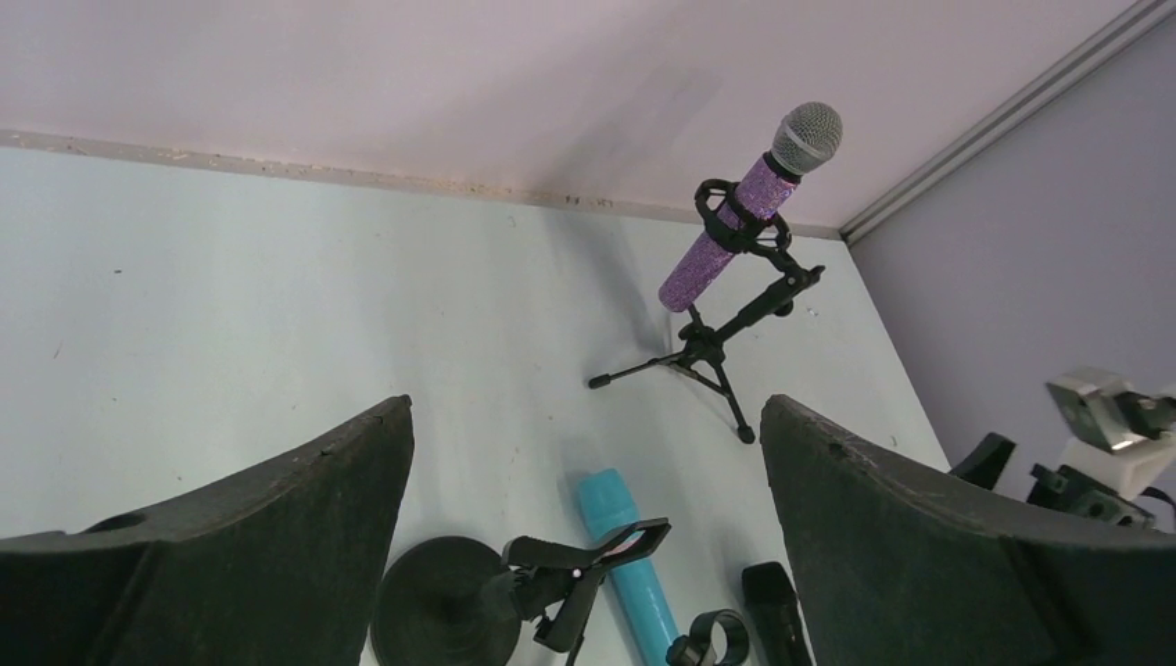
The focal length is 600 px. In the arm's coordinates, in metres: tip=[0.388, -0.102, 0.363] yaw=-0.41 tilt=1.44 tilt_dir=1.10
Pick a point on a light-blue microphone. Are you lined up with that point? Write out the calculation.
Light-blue microphone: at (610, 512)
Going straight down, the gripper lands at: (373, 598)
Error right in the image ~ 0.173 m
Error up in the image ~ 0.072 m
Image right, in the arm's axes = (cos(yaw), sin(yaw)) = (cos(-0.41), sin(-0.41)) = (0.917, -0.399)
Image up, in the arm's axes = (-sin(yaw), cos(yaw)) = (0.399, 0.917)
Move = error right * image right + error up * image up = 0.173 * (0.917, -0.399) + 0.072 * (0.399, 0.917) = (0.187, -0.003) m
New position = tip + move = (0.388, -0.102) + (0.187, -0.003) = (0.575, -0.105) m
Distance to move = sqrt(0.187**2 + (-0.003)**2) = 0.187 m
Lined up (within 0.02 m)? 0.187 >= 0.02, so no
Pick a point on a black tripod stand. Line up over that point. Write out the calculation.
Black tripod stand: at (741, 242)
Going straight down, the gripper lands at: (373, 598)
Error right in the image ~ 0.243 m
Error up in the image ~ 0.289 m
Image right, in the arm's axes = (cos(yaw), sin(yaw)) = (cos(-0.41), sin(-0.41)) = (0.917, -0.399)
Image up, in the arm's axes = (-sin(yaw), cos(yaw)) = (0.399, 0.917)
Move = error right * image right + error up * image up = 0.243 * (0.917, -0.399) + 0.289 * (0.399, 0.917) = (0.338, 0.168) m
New position = tip + move = (0.388, -0.102) + (0.338, 0.168) = (0.726, 0.066) m
Distance to move = sqrt(0.338**2 + 0.168**2) = 0.377 m
Already lined up (within 0.02 m)? 0.377 >= 0.02, so no
